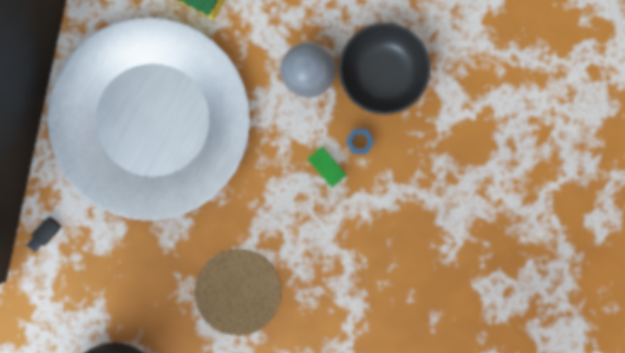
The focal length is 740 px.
In this image, the depth of the ball located at (307,69) is roughly 726 mm.
From the viewpoint of this photo, the block located at (327,166) is 773 mm away.
The distance between the camera and the bowl located at (384,69) comes out to 771 mm.
The distance between the lens and the spot at (275,91) is 787 mm.
The camera sees the spot at (171,62) at a depth of 792 mm.
The range from the camera to the spot at (193,87) is 792 mm.
